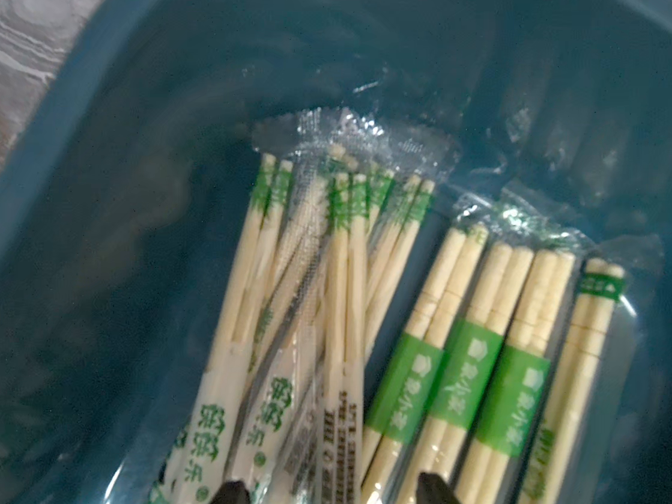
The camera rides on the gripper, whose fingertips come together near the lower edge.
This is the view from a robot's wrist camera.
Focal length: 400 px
how much the gripper must go left-right, up-down and front-back for touching the shallow dark teal plastic tray at <439, 11>? No need to be exact.

right: 19mm; up: 93mm; forward: 21mm

